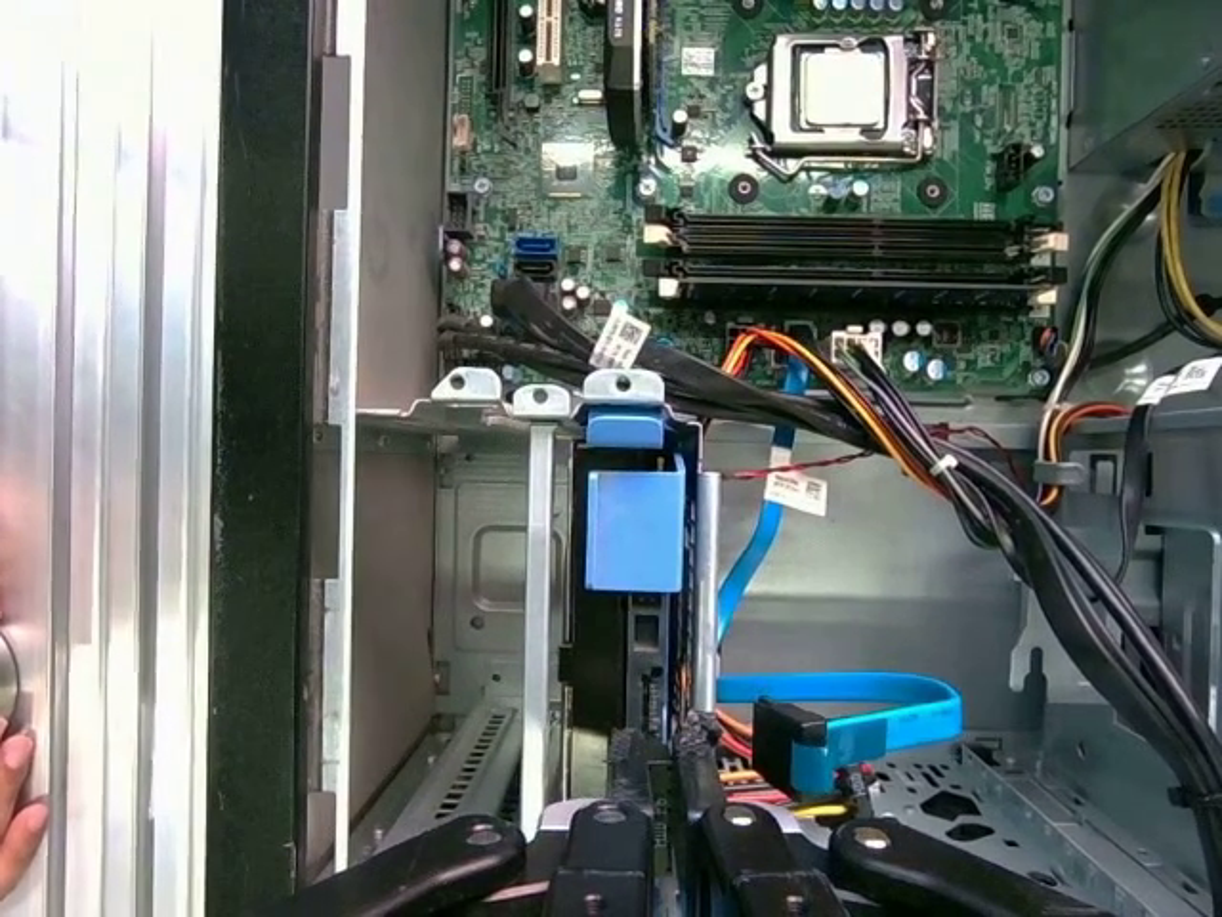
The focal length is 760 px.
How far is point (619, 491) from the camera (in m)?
0.164
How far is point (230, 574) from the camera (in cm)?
15.0
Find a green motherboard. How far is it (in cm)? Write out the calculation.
Pixel: (537, 163)
Endpoints: (451, 189), (1058, 199)
Span in the image = sqrt((1058 - 451)**2 + (199 - 189)**2) = 607 px
Actual span ~ 24.1 cm
Depth = focal length * actual span / span in the image = 760 * 24.1 / 607 = 30.2 cm
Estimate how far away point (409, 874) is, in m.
0.099
